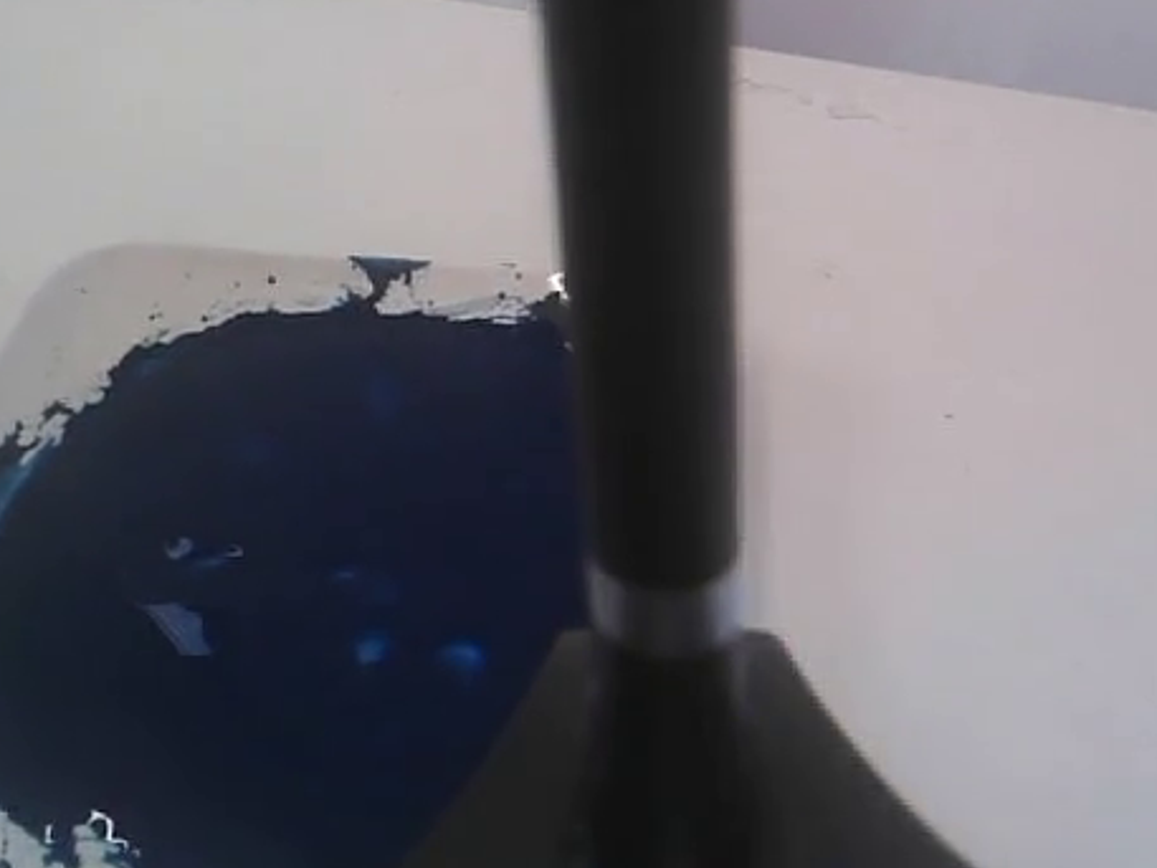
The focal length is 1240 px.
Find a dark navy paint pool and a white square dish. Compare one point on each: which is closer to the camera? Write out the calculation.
Dark navy paint pool: pixel (269, 606), depth ≈ 36.6 cm
White square dish: pixel (120, 284), depth ≈ 45.1 cm
Depths: 36.6 < 45.1
Closer: dark navy paint pool
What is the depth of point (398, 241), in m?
0.477
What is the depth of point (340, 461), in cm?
40.0
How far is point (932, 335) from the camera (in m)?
0.448
